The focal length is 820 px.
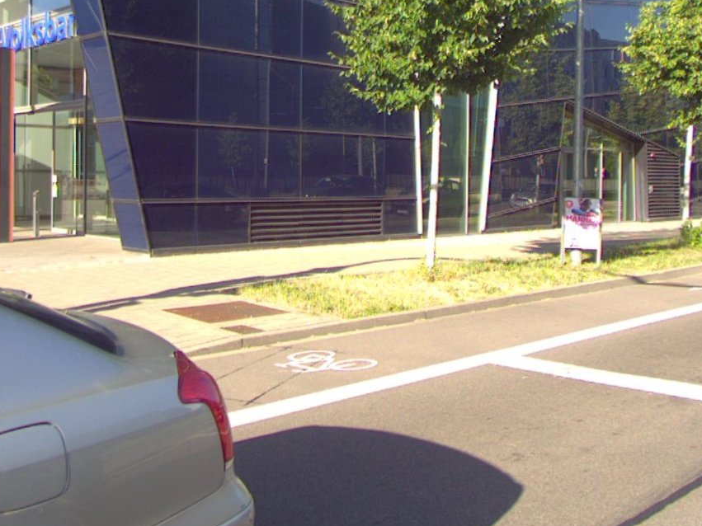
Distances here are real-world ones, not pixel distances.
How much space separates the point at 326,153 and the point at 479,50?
5.53m

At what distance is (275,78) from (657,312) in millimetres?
8117

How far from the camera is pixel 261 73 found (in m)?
15.4

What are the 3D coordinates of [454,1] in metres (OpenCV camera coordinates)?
(1.30, -3.16, 10.43)

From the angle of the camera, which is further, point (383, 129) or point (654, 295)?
point (383, 129)

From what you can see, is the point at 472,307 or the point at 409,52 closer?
the point at 472,307

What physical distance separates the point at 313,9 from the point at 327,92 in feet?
5.45

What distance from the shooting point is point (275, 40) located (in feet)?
51.1

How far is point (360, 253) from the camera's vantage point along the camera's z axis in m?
15.2

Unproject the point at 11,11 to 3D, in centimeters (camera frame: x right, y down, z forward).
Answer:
(-1010, -723, 2273)

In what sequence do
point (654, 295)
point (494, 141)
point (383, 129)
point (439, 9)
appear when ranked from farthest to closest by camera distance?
point (494, 141)
point (383, 129)
point (654, 295)
point (439, 9)

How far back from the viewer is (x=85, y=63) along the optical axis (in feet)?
43.7

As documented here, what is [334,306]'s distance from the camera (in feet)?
32.1

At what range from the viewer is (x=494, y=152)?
21699 mm

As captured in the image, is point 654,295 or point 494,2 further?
point 654,295

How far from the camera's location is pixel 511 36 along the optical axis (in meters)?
11.9

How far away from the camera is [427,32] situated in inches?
422

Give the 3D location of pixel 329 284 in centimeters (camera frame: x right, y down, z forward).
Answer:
(-31, 27, 1135)

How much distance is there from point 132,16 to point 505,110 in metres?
11.8

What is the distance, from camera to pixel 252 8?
15.1m

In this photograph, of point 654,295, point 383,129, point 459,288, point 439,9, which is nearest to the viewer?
point 439,9

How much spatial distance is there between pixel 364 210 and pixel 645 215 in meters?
14.9

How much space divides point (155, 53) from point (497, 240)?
8768 mm
